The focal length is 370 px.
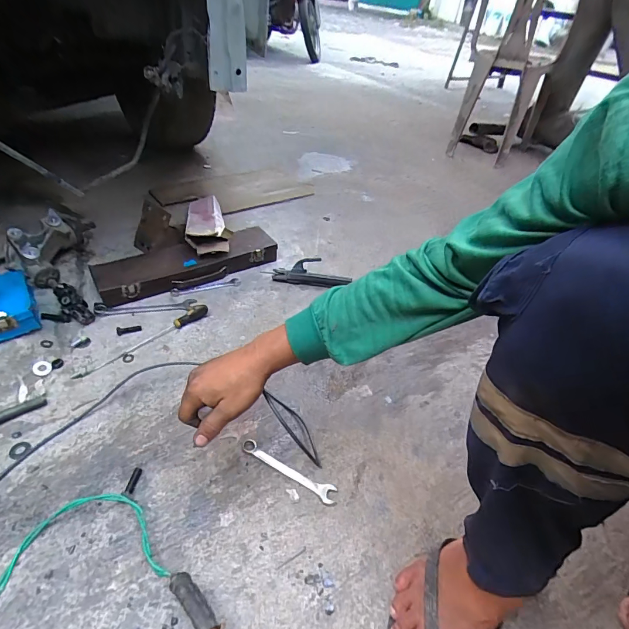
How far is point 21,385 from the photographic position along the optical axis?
647 mm

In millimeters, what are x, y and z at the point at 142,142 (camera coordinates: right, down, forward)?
(-357, -356, 763)

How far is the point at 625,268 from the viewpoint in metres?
0.185

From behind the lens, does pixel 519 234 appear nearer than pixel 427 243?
Yes

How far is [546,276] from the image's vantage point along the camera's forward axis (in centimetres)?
21.7

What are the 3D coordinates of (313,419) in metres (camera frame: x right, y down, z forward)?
(-0.003, 0.180, 0.631)

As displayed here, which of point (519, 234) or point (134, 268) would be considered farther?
point (134, 268)

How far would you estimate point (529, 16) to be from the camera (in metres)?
1.421

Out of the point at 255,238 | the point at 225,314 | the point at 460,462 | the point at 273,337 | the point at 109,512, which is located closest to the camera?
the point at 273,337

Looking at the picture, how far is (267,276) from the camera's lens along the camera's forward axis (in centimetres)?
92.8

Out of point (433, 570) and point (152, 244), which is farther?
point (152, 244)

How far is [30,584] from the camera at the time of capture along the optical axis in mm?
444

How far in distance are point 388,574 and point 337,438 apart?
0.640 feet

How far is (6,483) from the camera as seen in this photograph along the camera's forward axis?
527 millimetres

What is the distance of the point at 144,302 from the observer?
2.746 feet

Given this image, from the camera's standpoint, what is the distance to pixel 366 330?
40.6cm

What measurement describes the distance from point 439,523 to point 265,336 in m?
0.369

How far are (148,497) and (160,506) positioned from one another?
0.92 inches

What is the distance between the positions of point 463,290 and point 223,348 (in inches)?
20.89

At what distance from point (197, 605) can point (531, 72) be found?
7.381ft

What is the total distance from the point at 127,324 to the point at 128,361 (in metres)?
0.104

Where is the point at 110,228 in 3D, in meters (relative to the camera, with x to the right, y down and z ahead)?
(-0.599, -0.254, 1.087)

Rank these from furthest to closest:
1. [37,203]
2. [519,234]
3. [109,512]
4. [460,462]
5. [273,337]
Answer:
[37,203], [460,462], [109,512], [273,337], [519,234]
